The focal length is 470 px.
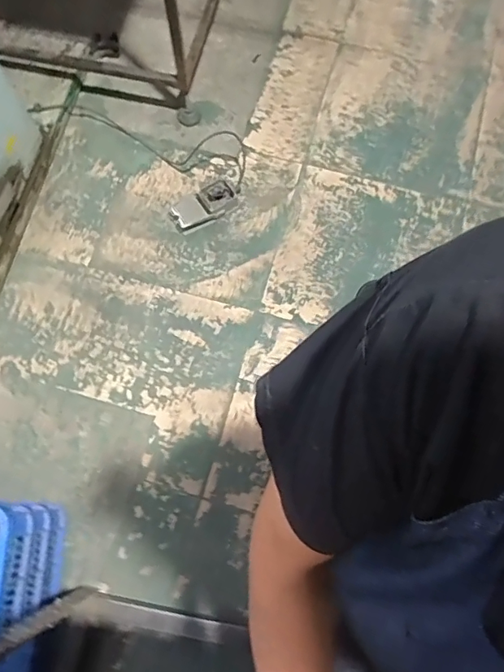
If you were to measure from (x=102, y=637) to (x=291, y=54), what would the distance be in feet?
5.716

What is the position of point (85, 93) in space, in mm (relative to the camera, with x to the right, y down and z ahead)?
(-507, -738, 1438)

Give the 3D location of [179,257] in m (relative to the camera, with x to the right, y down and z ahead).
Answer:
(-0.204, -0.220, 1.324)

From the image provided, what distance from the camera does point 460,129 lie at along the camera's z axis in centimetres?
142.7

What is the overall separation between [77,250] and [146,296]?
0.245m

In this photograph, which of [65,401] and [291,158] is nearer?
[65,401]

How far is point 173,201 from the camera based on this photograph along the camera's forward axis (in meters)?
1.379

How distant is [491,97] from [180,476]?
4.791 ft

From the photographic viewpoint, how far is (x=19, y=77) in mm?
1353

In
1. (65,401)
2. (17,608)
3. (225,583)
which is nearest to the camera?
(17,608)

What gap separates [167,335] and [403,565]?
1.066m

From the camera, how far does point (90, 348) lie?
1243 millimetres

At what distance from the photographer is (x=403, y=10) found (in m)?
1.559

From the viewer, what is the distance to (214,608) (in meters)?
1.074

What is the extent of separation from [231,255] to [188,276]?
134 mm

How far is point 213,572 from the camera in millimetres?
1094

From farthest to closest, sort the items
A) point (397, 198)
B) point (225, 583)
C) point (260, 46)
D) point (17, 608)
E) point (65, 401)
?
point (260, 46) → point (397, 198) → point (65, 401) → point (225, 583) → point (17, 608)

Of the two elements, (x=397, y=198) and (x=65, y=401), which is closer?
(x=65, y=401)

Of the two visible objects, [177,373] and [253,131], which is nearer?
[177,373]

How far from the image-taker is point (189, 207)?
130.9 cm

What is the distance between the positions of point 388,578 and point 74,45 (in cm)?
169.3

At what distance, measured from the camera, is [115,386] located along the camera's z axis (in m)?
1.217

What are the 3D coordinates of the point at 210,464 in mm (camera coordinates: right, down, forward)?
(-104, 317, 1167)
